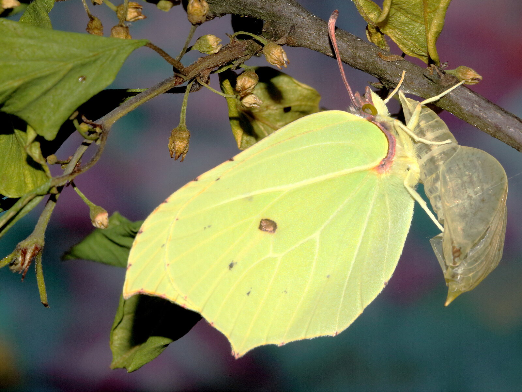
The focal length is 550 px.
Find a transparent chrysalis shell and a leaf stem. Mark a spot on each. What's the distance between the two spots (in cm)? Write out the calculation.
Transparent chrysalis shell: at (461, 202), depth ≈ 5.3 cm
Leaf stem: at (185, 106), depth ≈ 5.2 cm
Difference in the image plane ≈ 2.8 cm
Depth difference = 5.3 - 5.2 = 0.1 cm
Distance = √(difference in the image plane² + depth difference²) = √(2.8² + 0.1²) = 2.8 cm
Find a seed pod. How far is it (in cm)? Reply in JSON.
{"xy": [179, 142], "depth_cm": 5.3}
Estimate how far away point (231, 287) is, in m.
0.06
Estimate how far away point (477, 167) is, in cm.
5.3
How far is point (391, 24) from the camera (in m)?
0.05
